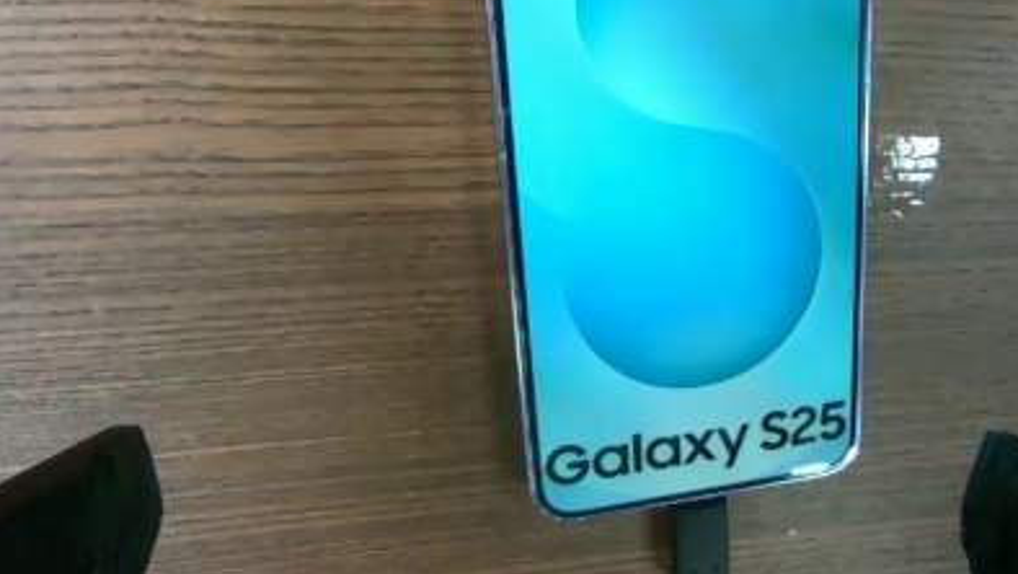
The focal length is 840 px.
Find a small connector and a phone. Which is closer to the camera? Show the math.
Small connector: pixel (701, 559), depth: about 18.2 cm
Phone: pixel (678, 99), depth: about 15.2 cm
Depths: 15.2 < 18.2
Closer to the camera: phone
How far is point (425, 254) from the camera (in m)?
0.16
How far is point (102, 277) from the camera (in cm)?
14.6
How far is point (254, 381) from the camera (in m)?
0.16
